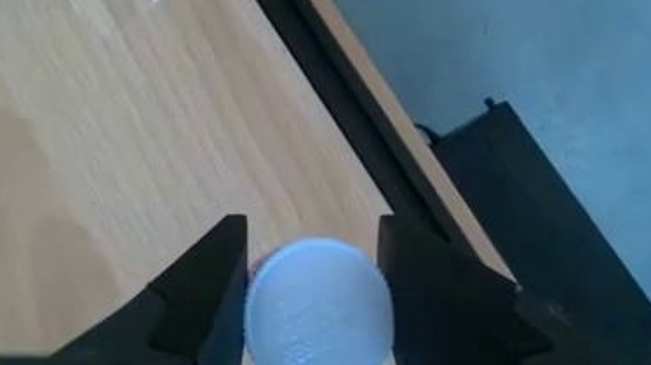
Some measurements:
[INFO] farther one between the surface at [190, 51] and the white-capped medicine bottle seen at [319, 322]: the surface at [190, 51]
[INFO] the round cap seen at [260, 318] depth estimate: 8.9 cm
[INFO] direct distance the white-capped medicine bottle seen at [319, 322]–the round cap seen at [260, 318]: 0.9 cm
